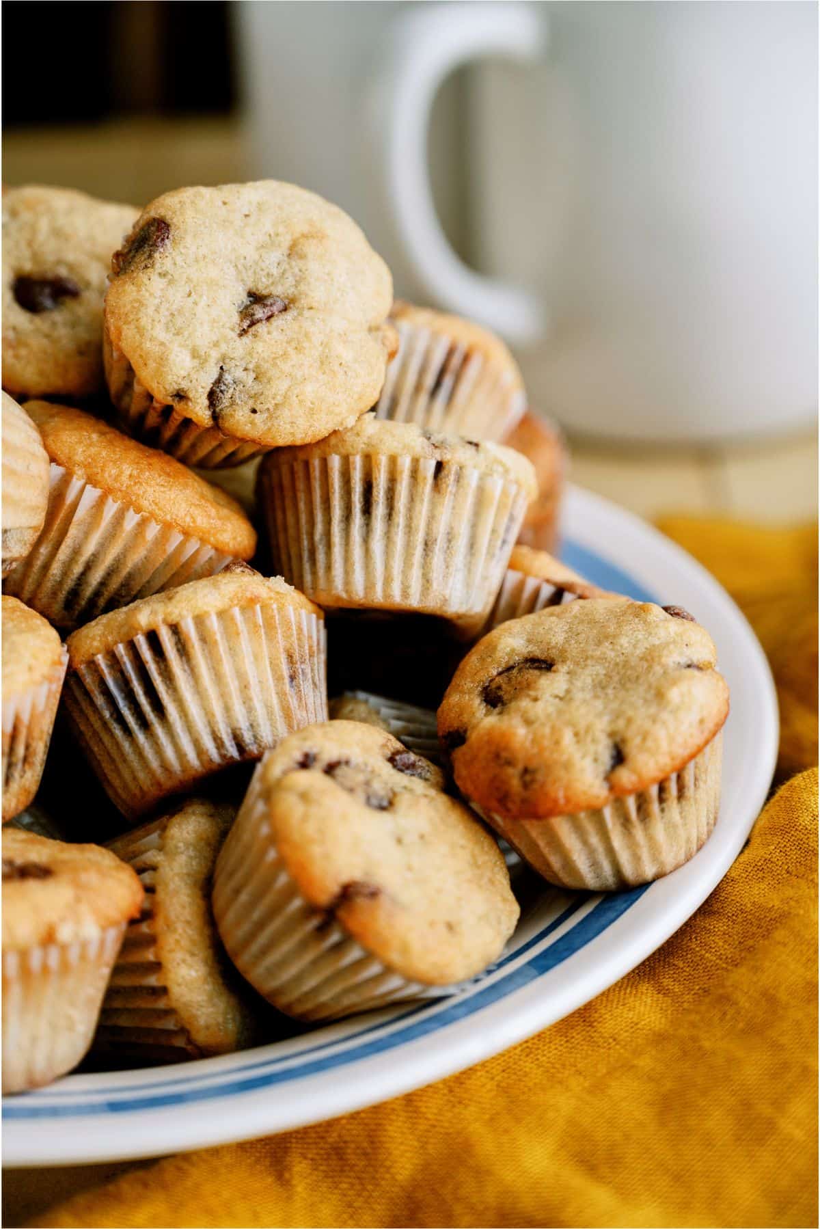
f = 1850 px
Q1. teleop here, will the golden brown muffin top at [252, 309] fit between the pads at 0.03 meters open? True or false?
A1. false

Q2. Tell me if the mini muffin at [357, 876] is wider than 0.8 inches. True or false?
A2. true

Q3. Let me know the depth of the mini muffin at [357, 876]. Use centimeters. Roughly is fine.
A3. 28 centimeters

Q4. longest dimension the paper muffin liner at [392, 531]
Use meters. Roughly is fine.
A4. 0.04 meters

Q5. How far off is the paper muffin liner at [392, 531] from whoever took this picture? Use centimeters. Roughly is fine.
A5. 33 centimeters

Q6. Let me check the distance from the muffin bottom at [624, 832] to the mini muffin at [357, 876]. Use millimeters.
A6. 47 millimeters

